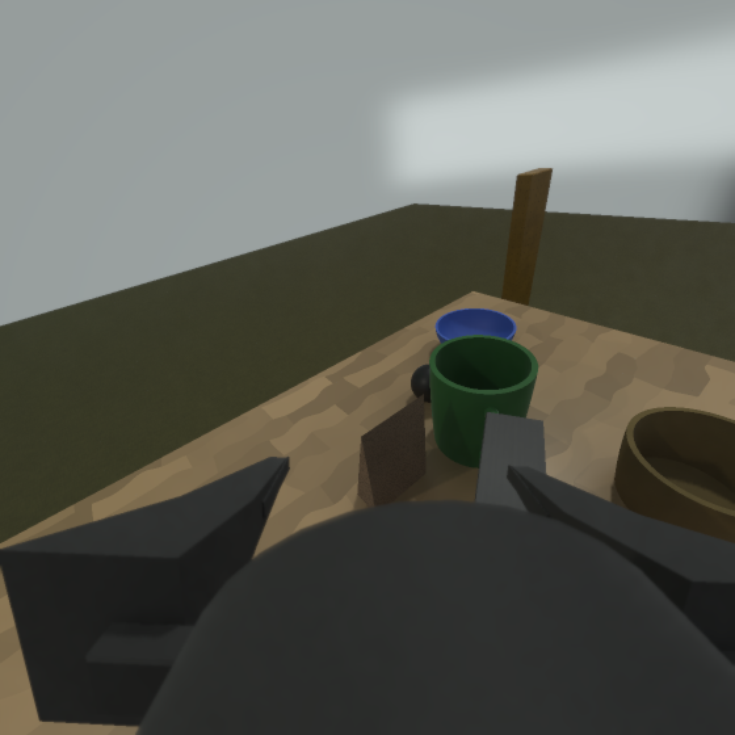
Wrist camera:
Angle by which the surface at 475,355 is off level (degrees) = 89
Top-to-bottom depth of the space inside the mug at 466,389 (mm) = 85
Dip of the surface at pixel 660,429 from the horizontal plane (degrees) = 84
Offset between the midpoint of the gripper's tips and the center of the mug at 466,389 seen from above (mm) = 164
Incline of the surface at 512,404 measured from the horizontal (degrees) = 89
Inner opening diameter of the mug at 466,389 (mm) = 75
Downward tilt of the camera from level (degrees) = 35
